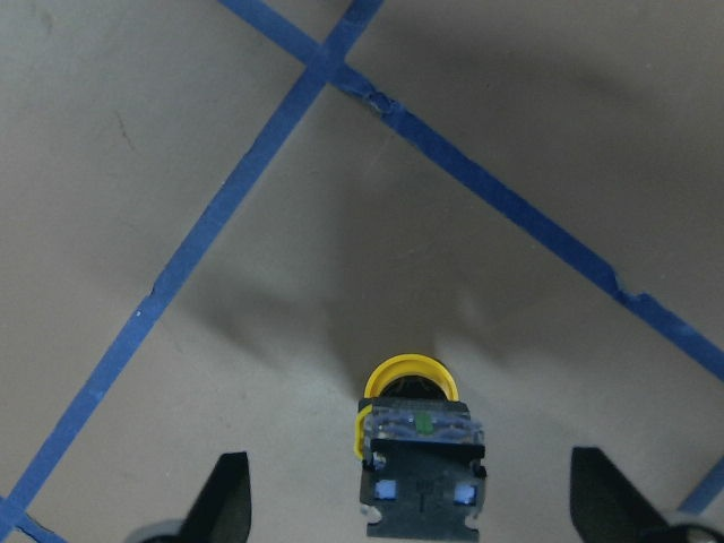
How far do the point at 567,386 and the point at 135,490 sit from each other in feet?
0.64

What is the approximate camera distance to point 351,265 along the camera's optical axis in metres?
0.22

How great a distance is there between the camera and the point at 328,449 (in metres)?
0.23

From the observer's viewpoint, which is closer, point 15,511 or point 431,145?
point 431,145

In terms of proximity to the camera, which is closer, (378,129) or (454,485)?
(454,485)

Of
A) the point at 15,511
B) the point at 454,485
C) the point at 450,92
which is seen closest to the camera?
the point at 454,485

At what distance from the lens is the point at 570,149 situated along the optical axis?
211 mm

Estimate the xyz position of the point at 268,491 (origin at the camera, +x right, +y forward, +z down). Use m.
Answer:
(-0.042, 0.231, 0.096)

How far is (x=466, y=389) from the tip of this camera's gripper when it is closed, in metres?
0.07

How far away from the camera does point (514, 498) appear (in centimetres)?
22.8

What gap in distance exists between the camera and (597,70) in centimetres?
20.7

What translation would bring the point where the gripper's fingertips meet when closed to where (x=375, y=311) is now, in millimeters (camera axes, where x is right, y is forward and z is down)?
(-8, 60, -41)

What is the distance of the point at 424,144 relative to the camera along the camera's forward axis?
0.21m

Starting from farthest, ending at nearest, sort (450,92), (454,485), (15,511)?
(15,511) > (450,92) > (454,485)

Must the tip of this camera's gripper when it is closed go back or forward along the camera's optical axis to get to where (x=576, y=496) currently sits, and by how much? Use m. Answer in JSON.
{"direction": "back", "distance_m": 0.019}

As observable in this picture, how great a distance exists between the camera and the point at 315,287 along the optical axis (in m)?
0.22

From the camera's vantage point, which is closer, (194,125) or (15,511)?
(194,125)

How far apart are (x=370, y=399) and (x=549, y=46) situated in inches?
6.02

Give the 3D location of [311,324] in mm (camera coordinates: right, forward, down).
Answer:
(-23, 221, 21)

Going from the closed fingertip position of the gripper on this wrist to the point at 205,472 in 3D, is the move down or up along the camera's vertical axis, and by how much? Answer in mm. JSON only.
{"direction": "down", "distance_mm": 30}

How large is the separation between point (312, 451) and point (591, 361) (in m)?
0.12

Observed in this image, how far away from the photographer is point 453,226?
215mm

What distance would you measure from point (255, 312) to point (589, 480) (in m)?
0.14

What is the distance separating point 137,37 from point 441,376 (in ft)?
0.60

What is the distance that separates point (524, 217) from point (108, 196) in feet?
0.56

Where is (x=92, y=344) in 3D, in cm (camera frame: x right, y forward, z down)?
(-11.7, 22.5, 3.0)

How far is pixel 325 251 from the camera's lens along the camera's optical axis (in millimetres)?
218
